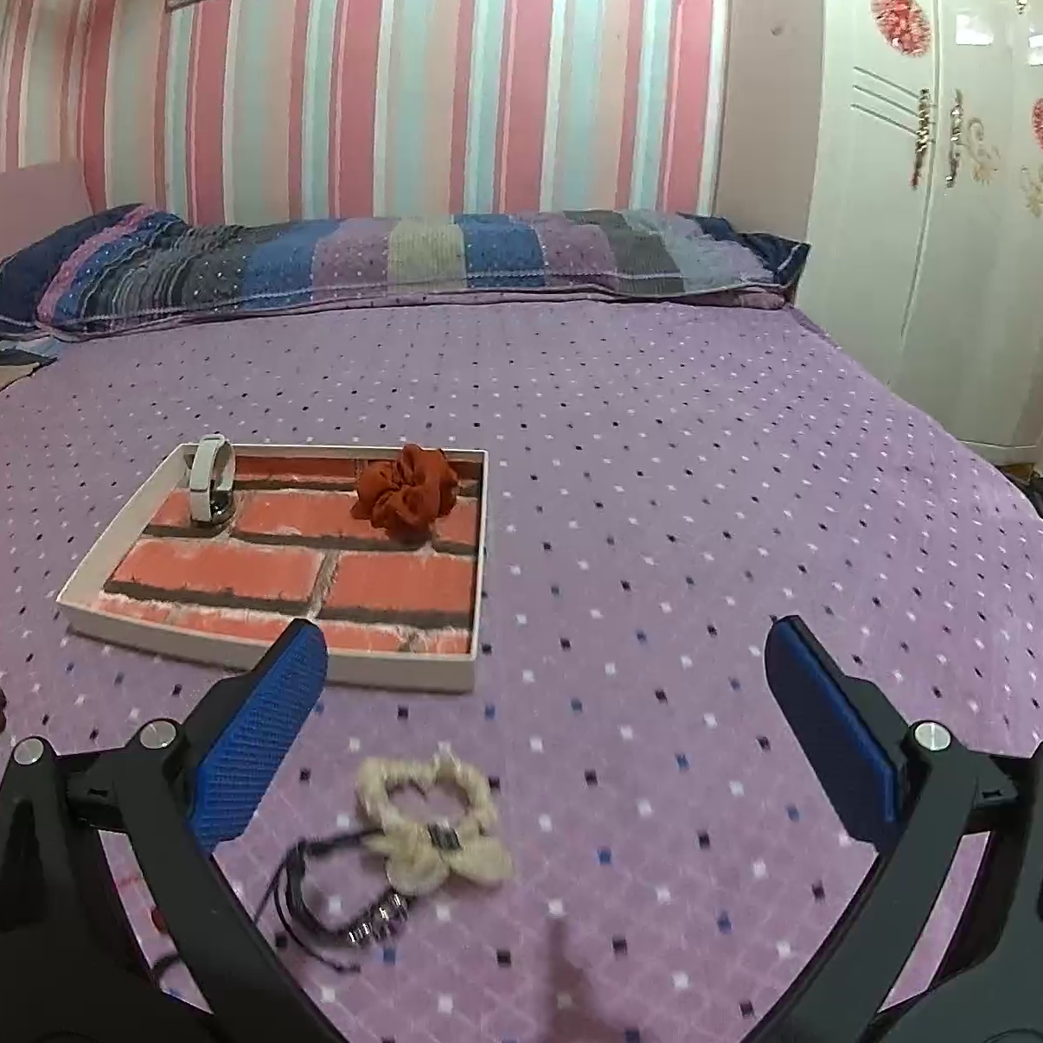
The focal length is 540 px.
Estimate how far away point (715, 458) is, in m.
0.564
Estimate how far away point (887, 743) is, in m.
0.063
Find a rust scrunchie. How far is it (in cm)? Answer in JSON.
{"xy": [408, 490], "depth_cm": 42.3}
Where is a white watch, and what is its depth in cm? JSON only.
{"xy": [208, 476], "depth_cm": 41.3}
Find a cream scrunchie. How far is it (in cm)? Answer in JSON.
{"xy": [432, 813], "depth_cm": 23.6}
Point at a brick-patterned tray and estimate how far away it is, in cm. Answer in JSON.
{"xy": [268, 617], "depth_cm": 34.1}
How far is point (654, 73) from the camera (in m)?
1.343
